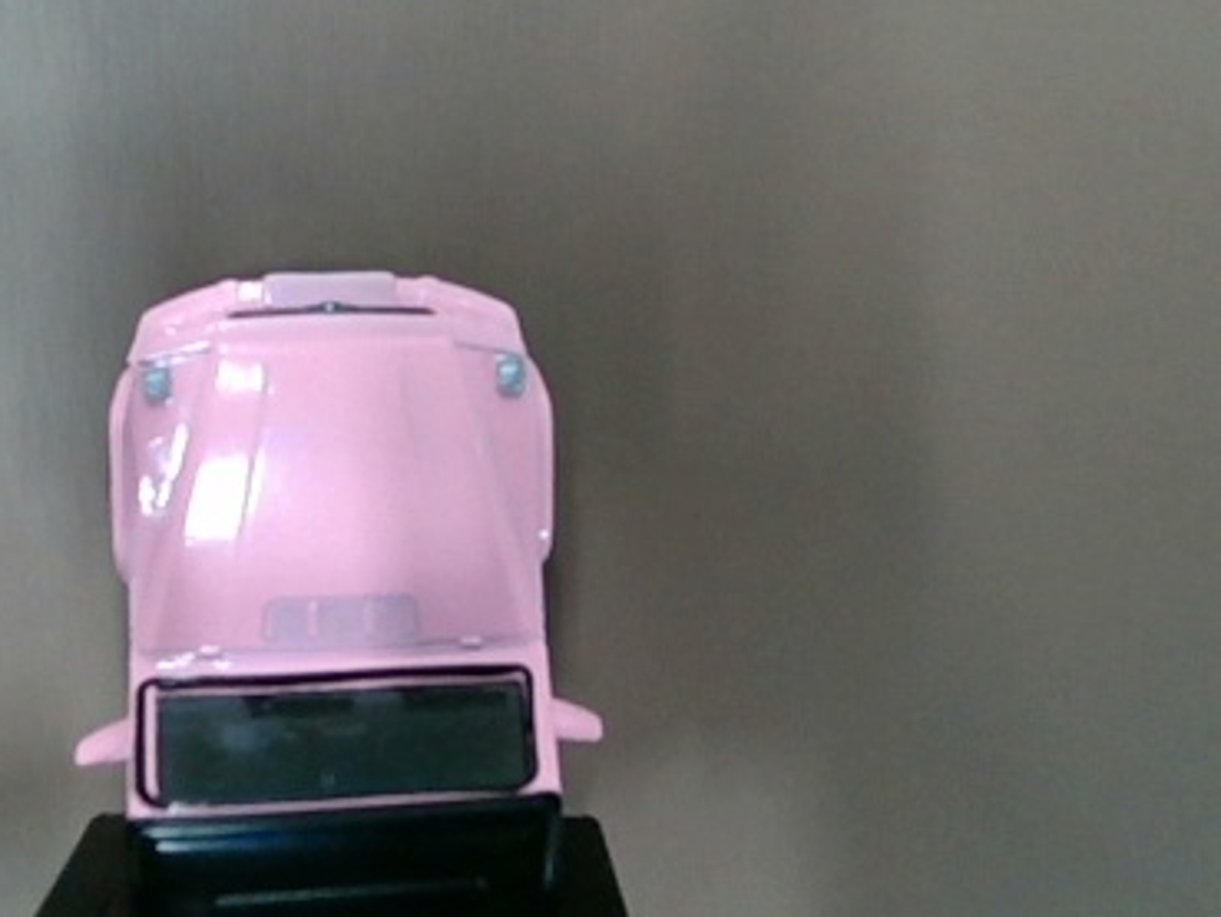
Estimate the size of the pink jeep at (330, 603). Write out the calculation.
Real size ≈ 5.6 cm
Endpoints: (315, 277), (340, 806)
Apparent size = √((340 - 315)² + (806 - 277)²) = 530 px
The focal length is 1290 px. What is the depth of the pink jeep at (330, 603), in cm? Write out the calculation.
Depth = focal length · real size / apparent size = 1290 · 5.6 / 530 = 13.6 cm
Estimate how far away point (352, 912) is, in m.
0.12
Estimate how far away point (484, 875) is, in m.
0.13
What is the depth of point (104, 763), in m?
0.16
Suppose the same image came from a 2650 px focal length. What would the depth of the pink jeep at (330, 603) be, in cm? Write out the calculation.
Depth = focal length · real size / apparent size = 2650 · 5.6 / 530 = 28.0 cm
